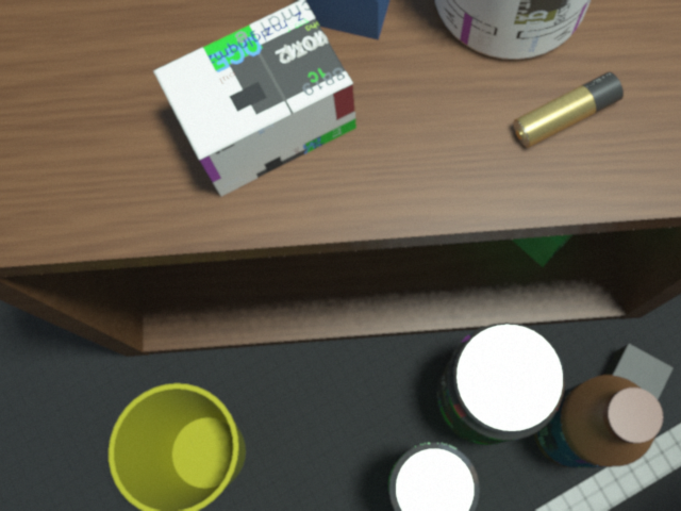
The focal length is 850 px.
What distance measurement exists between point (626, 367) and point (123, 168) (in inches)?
15.38

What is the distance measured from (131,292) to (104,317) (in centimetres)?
6.7

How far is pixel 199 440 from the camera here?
0.64 meters

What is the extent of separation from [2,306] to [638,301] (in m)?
0.48

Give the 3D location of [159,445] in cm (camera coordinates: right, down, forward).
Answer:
(-12.9, 13.5, 61.3)

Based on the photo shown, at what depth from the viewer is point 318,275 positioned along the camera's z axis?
65.4 centimetres

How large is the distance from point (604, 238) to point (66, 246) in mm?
419

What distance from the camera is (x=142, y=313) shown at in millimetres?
651

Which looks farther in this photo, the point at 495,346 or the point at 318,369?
the point at 318,369

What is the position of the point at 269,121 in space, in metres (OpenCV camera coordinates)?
(-0.028, -0.054, 0.345)

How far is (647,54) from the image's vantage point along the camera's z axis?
397 mm

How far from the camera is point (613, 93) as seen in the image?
379 mm

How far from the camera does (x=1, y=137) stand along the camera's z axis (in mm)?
402

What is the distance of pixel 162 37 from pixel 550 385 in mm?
297

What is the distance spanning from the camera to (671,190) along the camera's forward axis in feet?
1.25

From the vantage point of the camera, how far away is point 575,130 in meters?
0.39

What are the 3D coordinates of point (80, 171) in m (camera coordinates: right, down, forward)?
(-0.119, -0.038, 0.396)

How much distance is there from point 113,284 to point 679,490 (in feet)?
3.23

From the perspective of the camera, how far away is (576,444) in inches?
20.20
